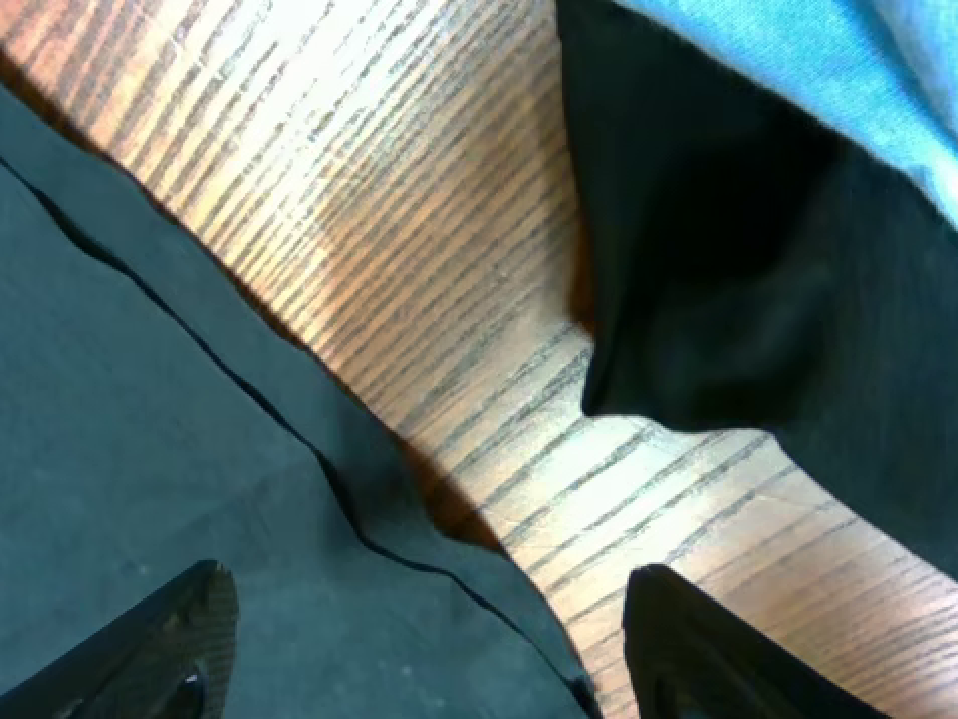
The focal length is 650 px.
Q: Is the dark cloth seen at (810, 320) right of the gripper or left of it? Tell me briefly.
A: Right!
Q: how far ahead of the gripper tips is the dark cloth seen at (810, 320) along its axis
Give it in mm. Tell me briefly.
A: 19 mm from the fingertips.
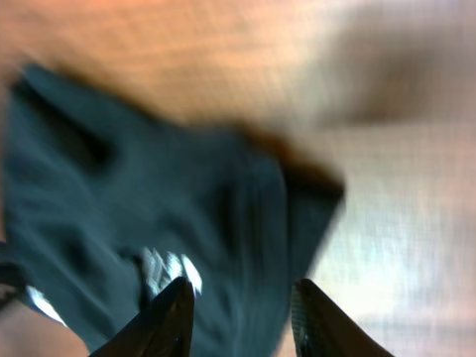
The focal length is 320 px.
Q: Is the black cloth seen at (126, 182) right of the gripper or left of it? Tell me briefly.
A: Left!
Q: how far ahead of the gripper tips is the black cloth along its axis
Give it in mm. Tell me briefly.
A: 89 mm from the fingertips.
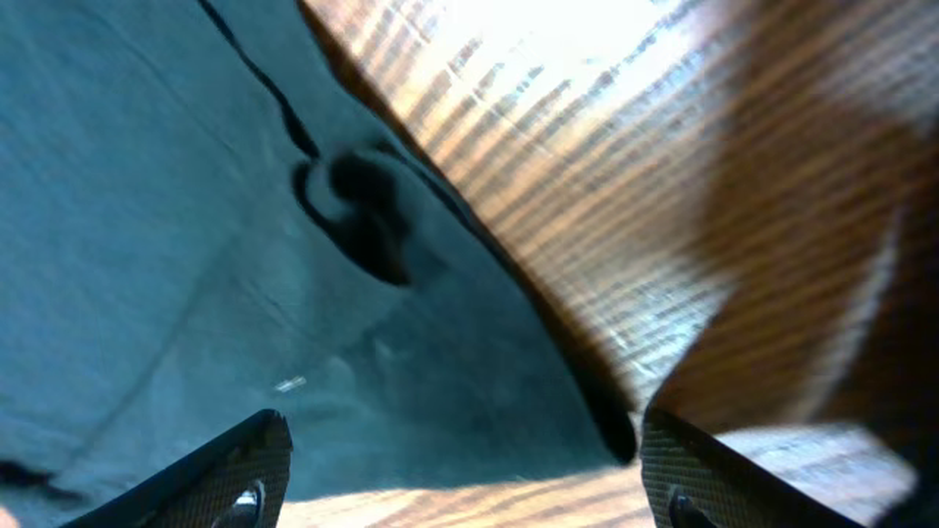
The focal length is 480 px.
Q: Is the black cloth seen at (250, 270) right of the gripper or left of it? Tell me briefly.
A: Left!
Q: how far ahead of the gripper tips is the black cloth along its axis
Give it in mm. Tell me briefly.
A: 33 mm from the fingertips.
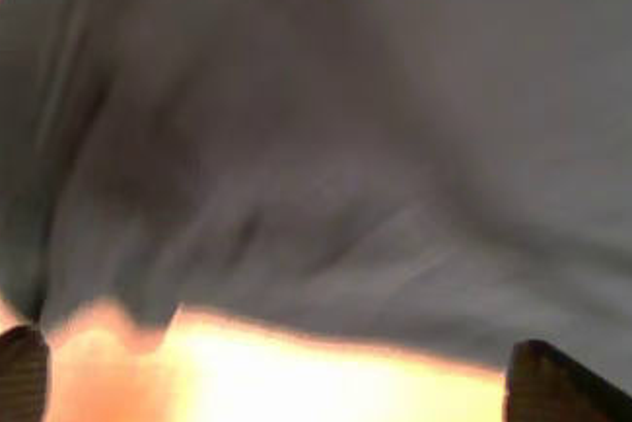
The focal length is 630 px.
Q: Is the black cloth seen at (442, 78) right of the gripper or left of it? Tell me briefly.
A: Right!
Q: how far ahead of the gripper tips is the black cloth along its axis
Give it in mm. Tell me briefly.
A: 120 mm from the fingertips.
